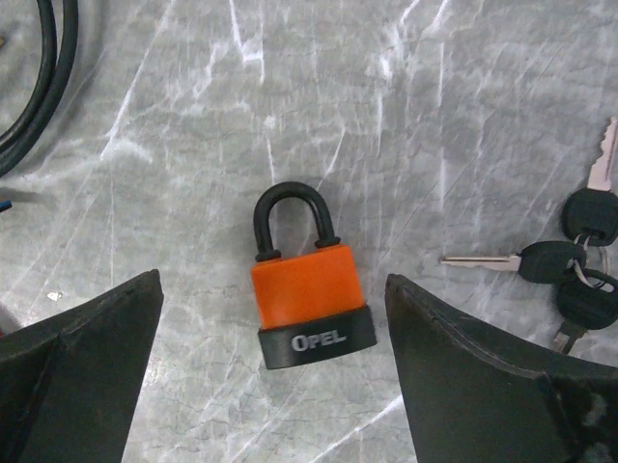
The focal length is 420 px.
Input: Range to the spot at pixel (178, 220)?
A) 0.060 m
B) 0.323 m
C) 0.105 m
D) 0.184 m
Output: D
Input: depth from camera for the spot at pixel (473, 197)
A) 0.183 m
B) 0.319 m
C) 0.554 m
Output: A
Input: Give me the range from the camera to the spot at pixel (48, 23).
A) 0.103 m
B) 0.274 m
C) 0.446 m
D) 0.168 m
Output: D
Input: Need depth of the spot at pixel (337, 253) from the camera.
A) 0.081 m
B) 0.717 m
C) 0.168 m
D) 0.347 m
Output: C
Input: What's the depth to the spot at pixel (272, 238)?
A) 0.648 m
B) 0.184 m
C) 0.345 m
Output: B
